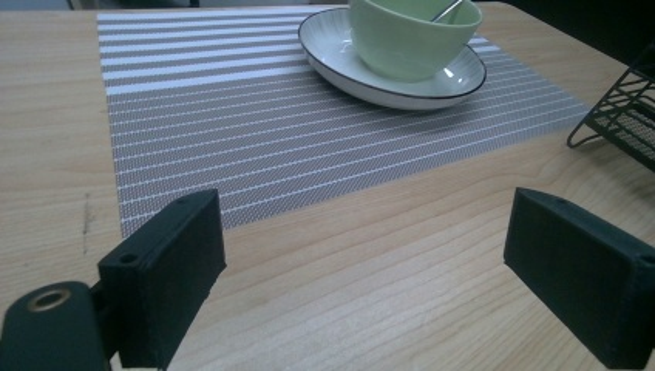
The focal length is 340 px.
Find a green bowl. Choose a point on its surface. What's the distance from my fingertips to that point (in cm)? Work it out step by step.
Where the fingertips would meet: pixel (356, 207), depth ~ 11.4 cm
Green bowl: pixel (408, 45), depth ~ 27.4 cm
Forward = object depth - fingertip depth = 27.4 - 11.4 = 16.0 cm
Right of the fingertips ~ 5.6 cm
Down from the fingertips ~ -12.2 cm
Distance = sqrt(forward**2 + right**2 + down**2) = sqrt(16.0**2 + 5.6**2 + (-12.2)**2) = 20.9 cm
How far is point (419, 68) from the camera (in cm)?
29.7
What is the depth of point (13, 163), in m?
0.201
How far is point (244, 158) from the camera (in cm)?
23.3
